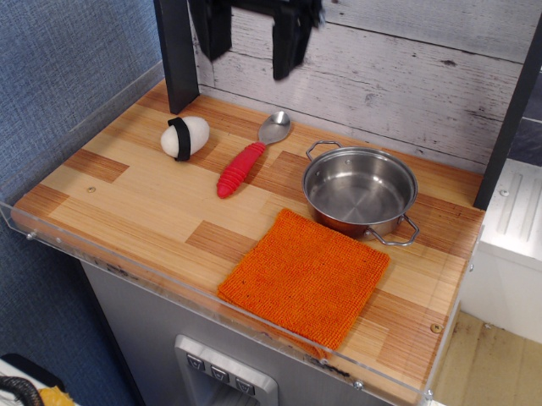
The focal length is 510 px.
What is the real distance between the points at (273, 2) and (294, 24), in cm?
2.2
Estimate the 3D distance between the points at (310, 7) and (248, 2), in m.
0.04
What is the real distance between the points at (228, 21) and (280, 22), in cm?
6.6
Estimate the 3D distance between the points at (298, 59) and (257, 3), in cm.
4.7
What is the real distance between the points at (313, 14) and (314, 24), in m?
0.006
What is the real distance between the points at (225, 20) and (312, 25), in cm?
7.6
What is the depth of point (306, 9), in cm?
30.8
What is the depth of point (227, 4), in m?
0.33
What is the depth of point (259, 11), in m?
0.33
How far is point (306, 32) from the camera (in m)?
0.33
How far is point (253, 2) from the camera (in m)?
0.32
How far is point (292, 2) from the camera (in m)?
0.31
